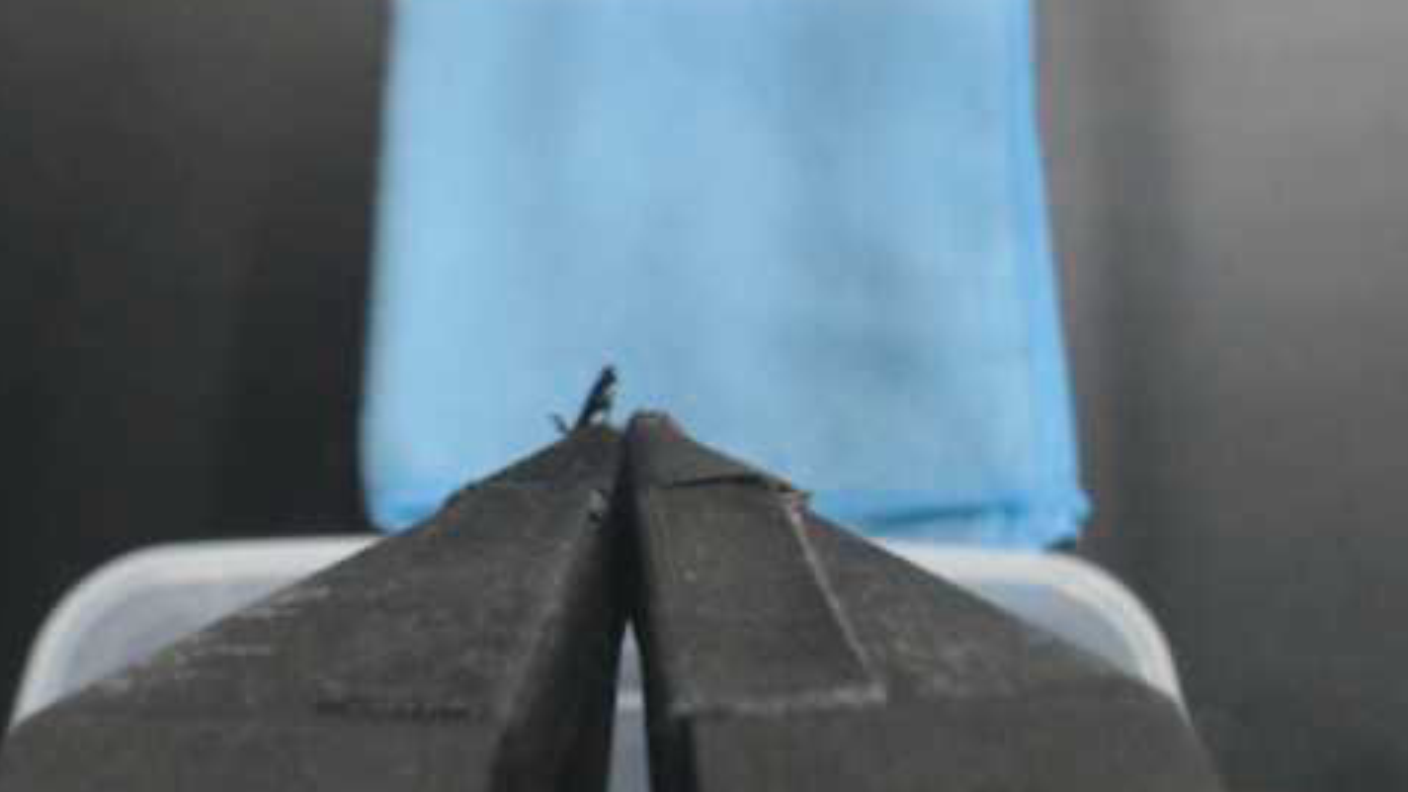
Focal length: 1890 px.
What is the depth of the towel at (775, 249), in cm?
43.9
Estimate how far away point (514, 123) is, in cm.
44.7
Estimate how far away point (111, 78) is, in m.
0.469
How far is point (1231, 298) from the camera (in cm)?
43.1
